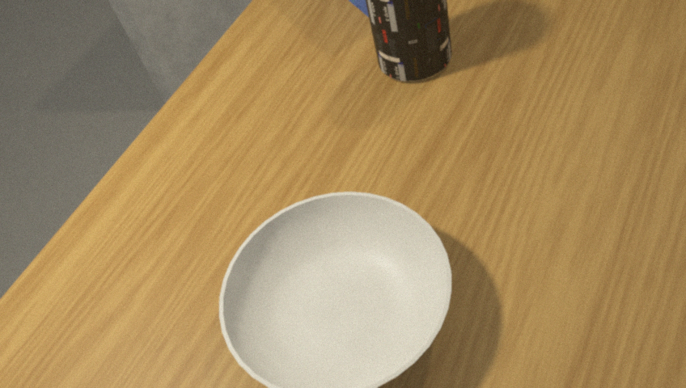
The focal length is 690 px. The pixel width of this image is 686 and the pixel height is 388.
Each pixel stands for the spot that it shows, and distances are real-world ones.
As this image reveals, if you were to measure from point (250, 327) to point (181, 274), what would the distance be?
101 mm

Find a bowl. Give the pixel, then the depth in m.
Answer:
(335, 293), 0.535 m

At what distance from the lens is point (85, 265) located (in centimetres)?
60.8

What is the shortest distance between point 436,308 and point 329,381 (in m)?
0.091

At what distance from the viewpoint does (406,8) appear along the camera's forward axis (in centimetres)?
59.9

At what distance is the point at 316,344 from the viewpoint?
510 mm

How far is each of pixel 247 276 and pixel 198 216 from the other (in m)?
0.110

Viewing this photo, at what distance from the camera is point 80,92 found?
2287 mm

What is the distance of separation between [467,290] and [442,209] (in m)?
0.080

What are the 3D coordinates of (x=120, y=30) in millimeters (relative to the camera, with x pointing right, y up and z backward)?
(-803, 590, -2470)

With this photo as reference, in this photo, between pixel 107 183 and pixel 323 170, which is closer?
pixel 323 170

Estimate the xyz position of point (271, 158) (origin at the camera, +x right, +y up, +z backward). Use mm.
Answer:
(-67, 33, -644)

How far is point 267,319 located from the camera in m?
0.525

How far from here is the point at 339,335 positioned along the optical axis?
1.677ft

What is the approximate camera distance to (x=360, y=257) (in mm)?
550

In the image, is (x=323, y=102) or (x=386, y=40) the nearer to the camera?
(x=386, y=40)

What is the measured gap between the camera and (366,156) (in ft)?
2.043

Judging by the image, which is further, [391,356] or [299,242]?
[299,242]
